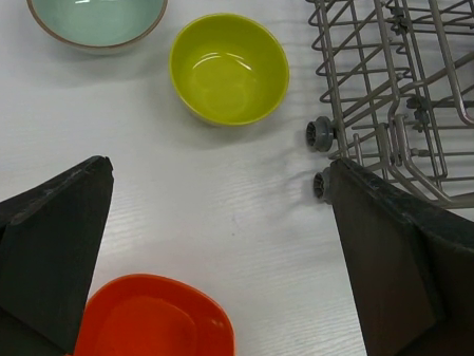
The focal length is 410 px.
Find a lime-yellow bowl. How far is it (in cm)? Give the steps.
Pixel: (229, 69)
Opposite edges: (169, 69), (288, 69)
Size in the image = 288 - 169 = 119 px
Actual size ~ 11.3 cm
Distance from the camera = focal length * actual size / size in the image = 410 * 11.3 / 119 = 38.9 cm
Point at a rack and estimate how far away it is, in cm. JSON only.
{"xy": [436, 111], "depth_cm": 46.4}
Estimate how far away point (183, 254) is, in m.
0.363
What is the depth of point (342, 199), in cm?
13.5
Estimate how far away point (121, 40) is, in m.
0.400
